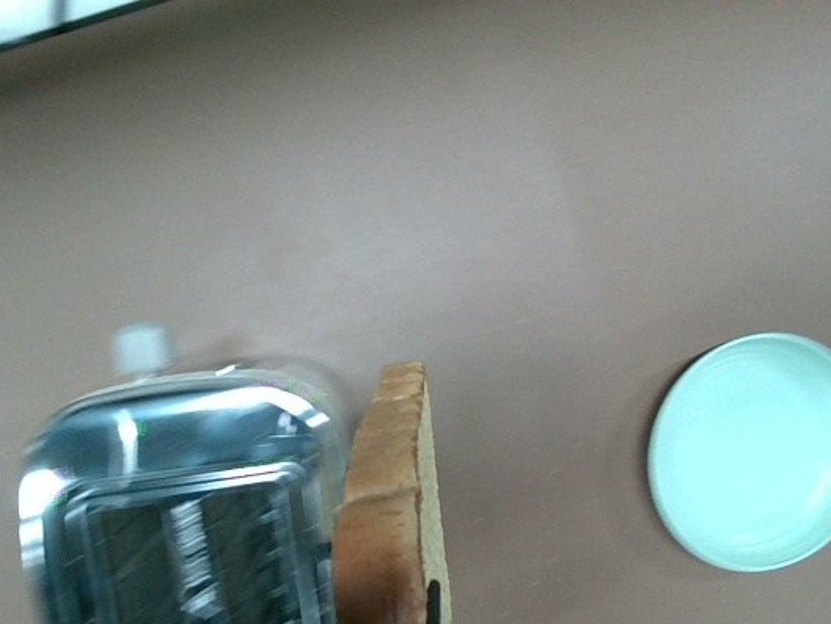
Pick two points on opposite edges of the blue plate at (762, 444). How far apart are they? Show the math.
True size ≈ 20.1 cm
Edge pixels: (761, 334), (761, 569)
Size in the image = 569 - 334 = 235 px
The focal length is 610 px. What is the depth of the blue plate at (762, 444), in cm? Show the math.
Distance from the camera = focal length × true size / size in the image = 610 × 20.1 / 235 = 52.2 cm
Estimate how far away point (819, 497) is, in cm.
52.6
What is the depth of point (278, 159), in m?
0.462
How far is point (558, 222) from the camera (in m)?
0.490
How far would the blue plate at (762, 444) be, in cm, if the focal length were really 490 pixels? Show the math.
Distance from the camera = focal length × true size / size in the image = 490 × 20.1 / 235 = 41.9 cm
